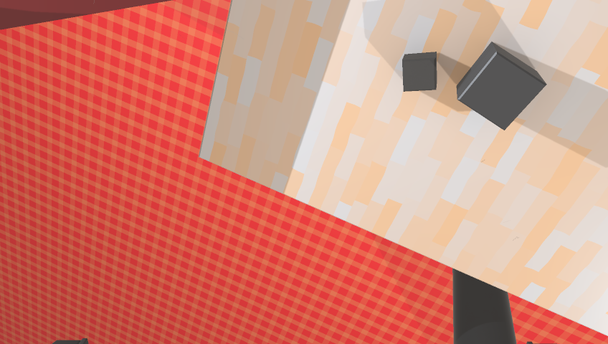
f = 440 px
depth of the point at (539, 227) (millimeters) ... 376
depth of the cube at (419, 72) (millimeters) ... 325
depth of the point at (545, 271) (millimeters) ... 392
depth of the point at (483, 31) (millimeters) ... 324
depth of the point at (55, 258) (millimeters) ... 2097
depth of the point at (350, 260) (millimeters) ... 1611
